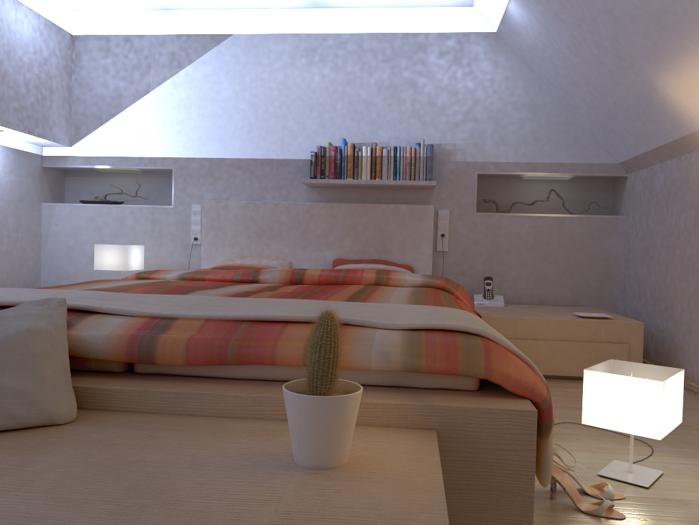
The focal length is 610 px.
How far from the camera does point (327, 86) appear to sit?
4331mm

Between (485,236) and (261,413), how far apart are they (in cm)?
318

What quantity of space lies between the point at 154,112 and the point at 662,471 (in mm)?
3936

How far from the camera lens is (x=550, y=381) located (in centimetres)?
323

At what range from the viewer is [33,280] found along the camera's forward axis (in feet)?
14.7

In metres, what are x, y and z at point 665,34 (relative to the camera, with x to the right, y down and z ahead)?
(1.37, -0.99, 2.63)

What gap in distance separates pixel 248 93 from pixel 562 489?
350 centimetres

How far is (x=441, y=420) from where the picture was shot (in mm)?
1284

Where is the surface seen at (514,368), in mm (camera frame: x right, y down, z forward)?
(375, 241, 1377)

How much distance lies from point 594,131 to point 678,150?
32.3 inches

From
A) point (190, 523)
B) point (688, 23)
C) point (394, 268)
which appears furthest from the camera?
point (394, 268)

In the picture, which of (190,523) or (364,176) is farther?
(364,176)

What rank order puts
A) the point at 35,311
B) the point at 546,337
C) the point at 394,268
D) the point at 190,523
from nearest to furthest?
the point at 190,523 → the point at 35,311 → the point at 546,337 → the point at 394,268

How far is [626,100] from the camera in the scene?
3.37 m

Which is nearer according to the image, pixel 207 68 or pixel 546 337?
pixel 546 337

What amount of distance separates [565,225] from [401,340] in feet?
10.2

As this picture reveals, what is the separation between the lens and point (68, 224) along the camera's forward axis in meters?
4.55

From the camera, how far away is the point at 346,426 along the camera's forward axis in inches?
41.1

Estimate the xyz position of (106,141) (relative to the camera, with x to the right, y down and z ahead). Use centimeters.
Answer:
(-181, -90, 451)

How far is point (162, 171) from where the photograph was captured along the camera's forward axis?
4729 millimetres

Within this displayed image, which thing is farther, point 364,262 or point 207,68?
point 207,68

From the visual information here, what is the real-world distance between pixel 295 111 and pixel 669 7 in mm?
2534

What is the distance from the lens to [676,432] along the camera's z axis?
237 cm
